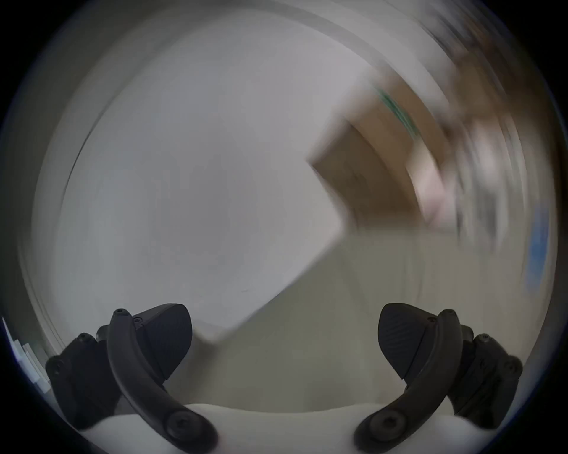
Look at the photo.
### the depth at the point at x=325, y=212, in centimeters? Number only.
113.5

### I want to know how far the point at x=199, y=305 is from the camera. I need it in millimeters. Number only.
1094

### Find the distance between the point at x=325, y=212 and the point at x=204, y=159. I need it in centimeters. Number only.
92.5

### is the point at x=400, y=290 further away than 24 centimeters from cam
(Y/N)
Y

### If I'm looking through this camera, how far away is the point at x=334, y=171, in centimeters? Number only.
91.3

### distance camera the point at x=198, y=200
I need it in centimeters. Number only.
104.8

